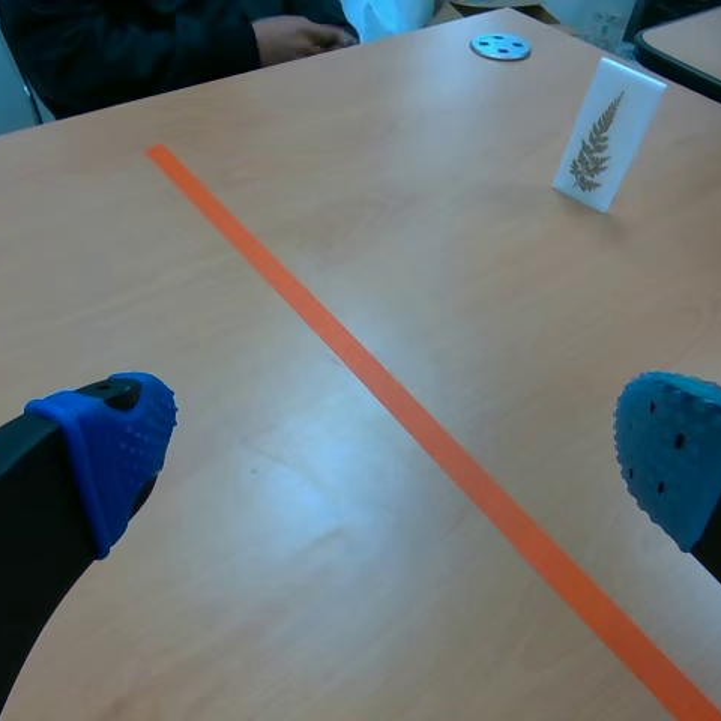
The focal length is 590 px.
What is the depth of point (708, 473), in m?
0.086
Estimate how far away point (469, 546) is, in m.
0.317
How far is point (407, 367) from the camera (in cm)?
39.5
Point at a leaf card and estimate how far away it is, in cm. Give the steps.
Pixel: (603, 135)
Opposite edges: (576, 200), (637, 66)
Size in pixels = √((637 - 576)² + (200 - 66)²) = 147 px
Real size ≈ 11.5 cm
Depth = focal length · real size / size in pixels = 590 · 11.5 / 147 = 46.2 cm
